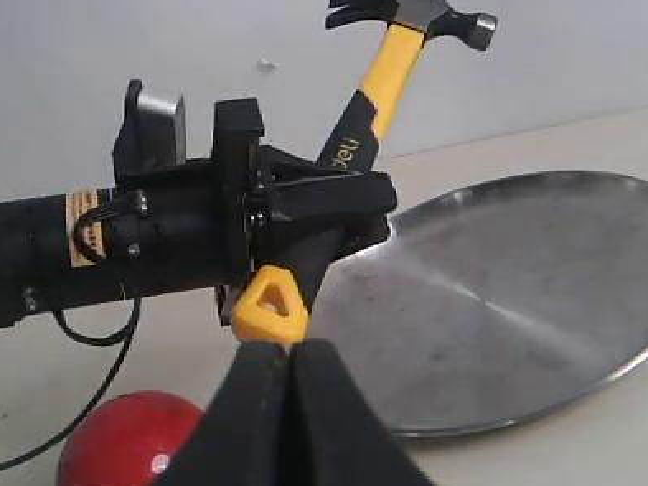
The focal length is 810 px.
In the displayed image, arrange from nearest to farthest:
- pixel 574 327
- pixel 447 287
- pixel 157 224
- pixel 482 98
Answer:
1. pixel 157 224
2. pixel 574 327
3. pixel 447 287
4. pixel 482 98

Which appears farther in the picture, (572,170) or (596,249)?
(572,170)

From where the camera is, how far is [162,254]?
1.276ft

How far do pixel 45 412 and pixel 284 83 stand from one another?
0.366 m

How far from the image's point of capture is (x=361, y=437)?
0.091 metres

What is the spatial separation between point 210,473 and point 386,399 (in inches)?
16.03

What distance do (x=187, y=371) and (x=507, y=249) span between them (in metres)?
0.244

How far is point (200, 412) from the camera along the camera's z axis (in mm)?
455

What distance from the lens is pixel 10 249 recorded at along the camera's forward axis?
37.5cm

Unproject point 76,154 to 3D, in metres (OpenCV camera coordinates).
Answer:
(-0.285, -0.102, 0.919)

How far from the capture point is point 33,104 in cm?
88.9

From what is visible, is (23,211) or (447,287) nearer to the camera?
(23,211)

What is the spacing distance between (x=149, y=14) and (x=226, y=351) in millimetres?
364

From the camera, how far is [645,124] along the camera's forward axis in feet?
2.101

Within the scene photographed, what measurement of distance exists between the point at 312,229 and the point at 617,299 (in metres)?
0.194

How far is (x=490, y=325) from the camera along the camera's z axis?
503 millimetres

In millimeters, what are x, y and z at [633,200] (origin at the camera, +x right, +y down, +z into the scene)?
(201, -29, 542)

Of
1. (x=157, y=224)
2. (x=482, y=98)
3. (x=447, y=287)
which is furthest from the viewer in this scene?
(x=482, y=98)

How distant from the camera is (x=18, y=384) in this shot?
27.03 inches

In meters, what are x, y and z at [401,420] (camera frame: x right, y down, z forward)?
(0.042, 0.097, 0.459)

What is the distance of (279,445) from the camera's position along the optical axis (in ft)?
0.314

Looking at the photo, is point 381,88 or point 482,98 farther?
point 482,98

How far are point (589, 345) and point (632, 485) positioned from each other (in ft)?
0.308
